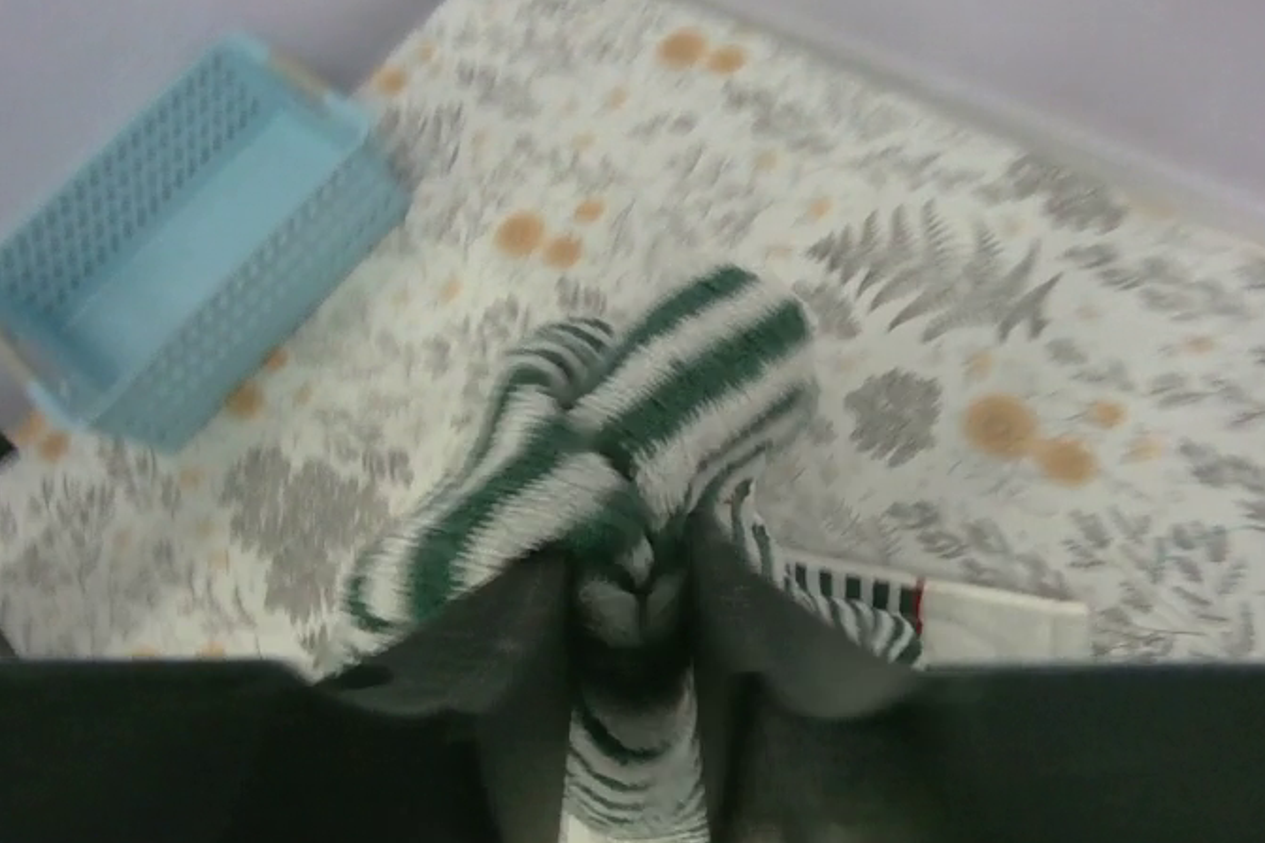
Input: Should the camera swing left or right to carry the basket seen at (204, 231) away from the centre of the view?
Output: right
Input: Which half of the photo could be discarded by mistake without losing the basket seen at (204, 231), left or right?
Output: right
